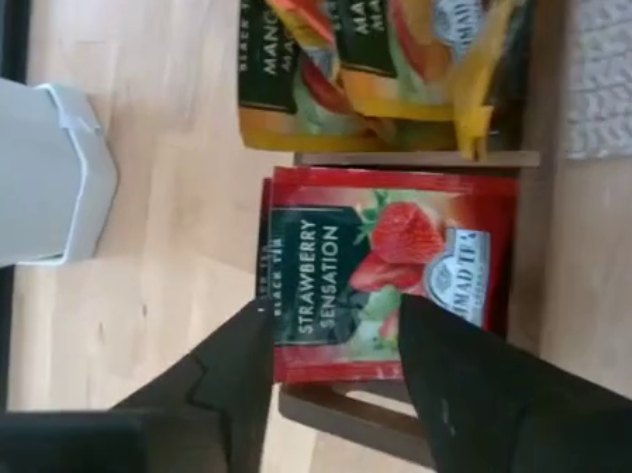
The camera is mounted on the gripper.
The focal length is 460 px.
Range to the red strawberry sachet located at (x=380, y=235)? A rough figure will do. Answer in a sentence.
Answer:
The depth of the red strawberry sachet is 0.11m.
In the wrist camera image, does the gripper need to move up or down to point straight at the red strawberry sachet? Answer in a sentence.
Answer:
Per the wrist feed, pointing the jaws at the red strawberry sachet needs a move up.
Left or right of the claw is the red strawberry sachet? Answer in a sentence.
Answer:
The lateral correction needed for the red strawberry sachet is to the right.
